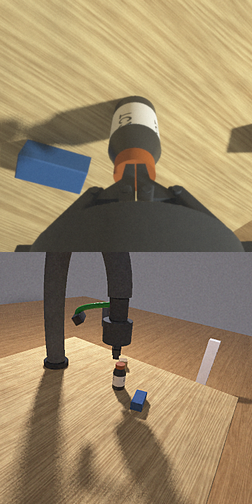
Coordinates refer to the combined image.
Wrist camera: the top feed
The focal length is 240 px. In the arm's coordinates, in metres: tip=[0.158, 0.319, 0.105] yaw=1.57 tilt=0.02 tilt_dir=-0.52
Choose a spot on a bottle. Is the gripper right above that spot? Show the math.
Bottle: pixel (134, 136)
Spot straight below the gripper: (135, 142)
Error right in the picture ≈ 0.000 m
Error up in the picture ≈ 0.002 m
Picture right, in the arm's axes = (cos(yaw), sin(yaw)) = (cos(1.57), sin(1.57)) = (0.001, 1.000)
Picture up, in the arm's axes = (-sin(yaw), cos(yaw)) = (-1.000, 0.001)
Move = error right · picture right + error up · picture up = 0.000 · (0.001, 1.000) + 0.002 · (-1.000, 0.001) = (-0.002, 0.000) m
Target = tip + move = (0.158, 0.319) + (-0.002, 0.000) = (0.156, 0.319) m
Length of the move = √((-0.002)² + 0.000²) = 0.002 m
Lined up (within 0.02 m)? 0.002 < 0.02, so yes
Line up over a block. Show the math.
Block: pixel (52, 167)
Spot straight below the gripper: (135, 142)
Error right in the picture ≈ -0.085 m
Error up in the picture ≈ -0.060 m
Picture right, in the arm's axes = (cos(yaw), sin(yaw)) = (cos(1.57), sin(1.57)) = (0.001, 1.000)
Picture up, in the arm's axes = (-sin(yaw), cos(yaw)) = (-1.000, 0.001)
Move = error right · picture right + error up · picture up = -0.085 · (0.001, 1.000) + (-0.060) · (-1.000, 0.001) = (0.060, -0.085) m
Target = tip + move = (0.158, 0.319) + (0.060, -0.085) = (0.218, 0.234) m
Length of the move = √(0.060² + (-0.085)²) = 0.104 m
Lined up before the move (within 0.02 m)? 0.104 ≥ 0.02, so no
